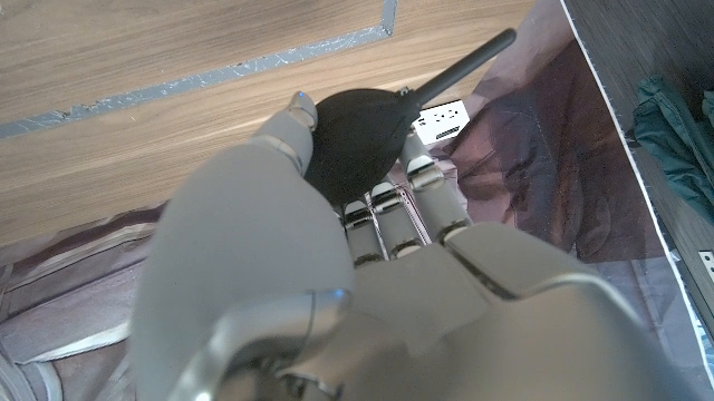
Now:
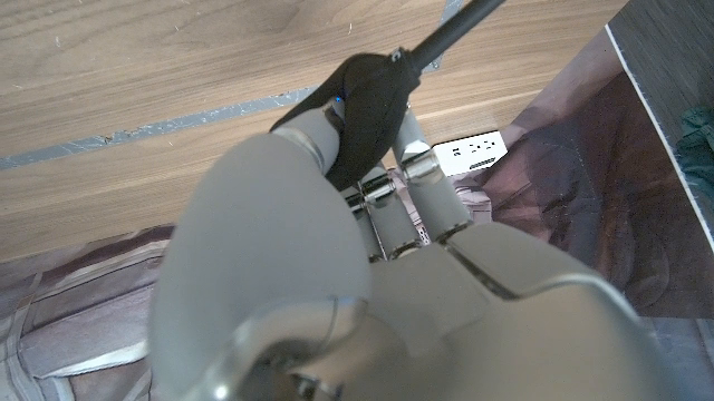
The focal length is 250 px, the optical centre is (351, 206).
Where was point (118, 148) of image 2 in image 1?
[78, 125]
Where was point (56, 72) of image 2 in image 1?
[1, 41]
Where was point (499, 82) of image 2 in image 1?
[454, 50]
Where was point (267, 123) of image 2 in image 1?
[229, 95]
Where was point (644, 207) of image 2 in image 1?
[591, 165]
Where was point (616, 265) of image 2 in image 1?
[569, 220]
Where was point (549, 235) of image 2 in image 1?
[511, 197]
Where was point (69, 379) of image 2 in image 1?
[53, 363]
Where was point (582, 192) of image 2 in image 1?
[540, 155]
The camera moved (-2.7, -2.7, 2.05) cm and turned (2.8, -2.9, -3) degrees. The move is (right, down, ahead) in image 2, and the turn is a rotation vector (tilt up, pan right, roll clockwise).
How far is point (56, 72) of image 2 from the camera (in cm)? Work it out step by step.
Same point in image 1: (1, 41)
Lens distortion: small, but non-square pixels can throw off triangulation
Depth ≈ 20.1 cm
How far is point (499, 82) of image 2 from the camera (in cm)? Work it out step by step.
Same point in image 1: (454, 50)
Lens distortion: small, but non-square pixels can throw off triangulation
Depth ≈ 35.5 cm
